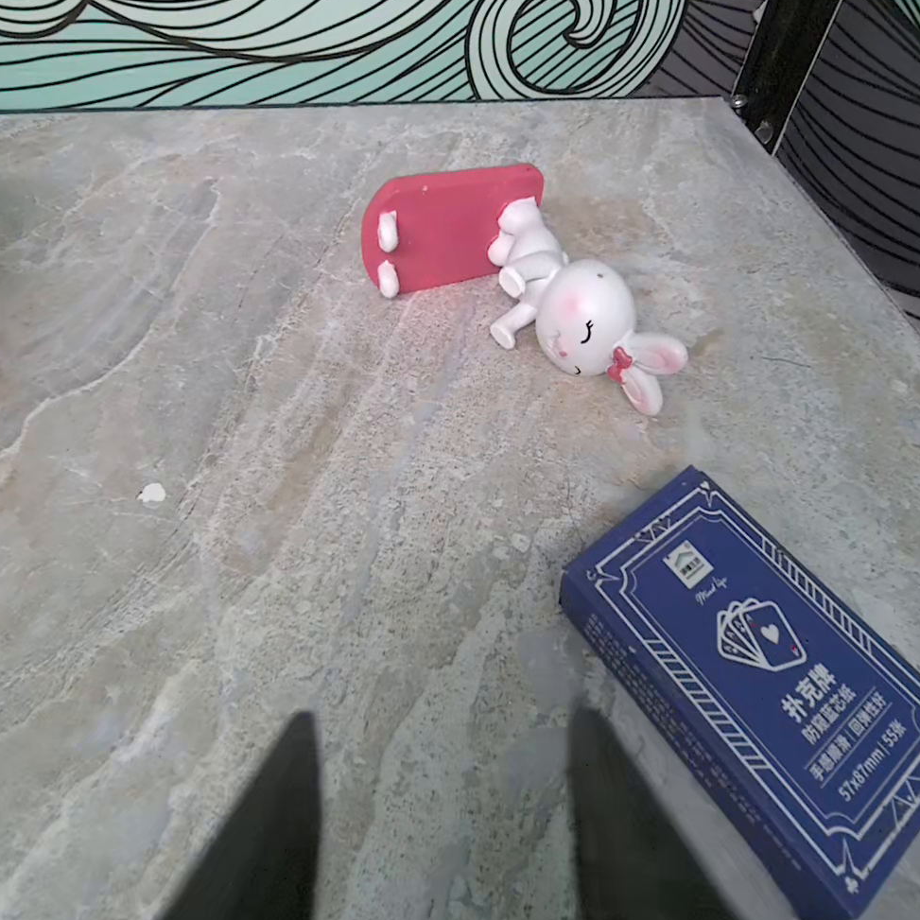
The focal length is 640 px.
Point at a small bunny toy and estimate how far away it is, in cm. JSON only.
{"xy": [576, 303], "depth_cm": 24.2}
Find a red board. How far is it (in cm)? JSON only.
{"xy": [449, 204], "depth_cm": 26.1}
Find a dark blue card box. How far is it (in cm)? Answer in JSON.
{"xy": [827, 748], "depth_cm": 15.9}
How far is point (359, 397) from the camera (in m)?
0.247
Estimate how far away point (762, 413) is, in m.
0.257
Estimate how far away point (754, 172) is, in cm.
38.2
